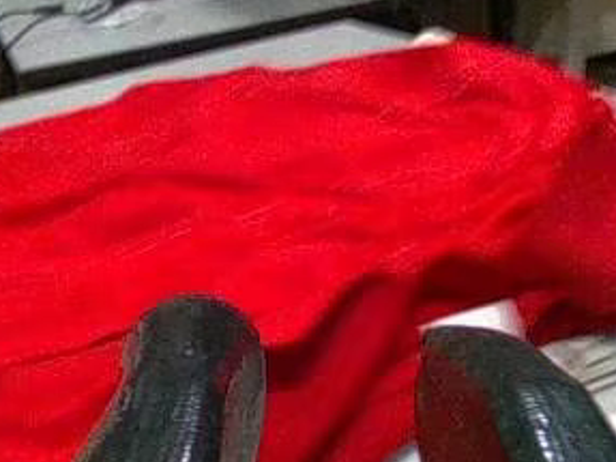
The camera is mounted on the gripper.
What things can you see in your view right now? I can see a large red cloth, two dark gripper fingers, pale surfaces, some white material at the lower right and a dark cable at the upper left.
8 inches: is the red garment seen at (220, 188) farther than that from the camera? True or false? True.
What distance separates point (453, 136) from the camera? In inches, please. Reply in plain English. The camera is separated from point (453, 136) by 21 inches.
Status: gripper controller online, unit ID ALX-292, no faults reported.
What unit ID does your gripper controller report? ALX-292
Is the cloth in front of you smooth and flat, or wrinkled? The cloth is wrinkled, with several visible creases.
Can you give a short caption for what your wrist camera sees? A rumpled piece of fabric lies in front of my two dark gripper fingers.
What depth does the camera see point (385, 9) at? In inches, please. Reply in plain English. The distance between the camera and point (385, 9) comes out to 40 inches.
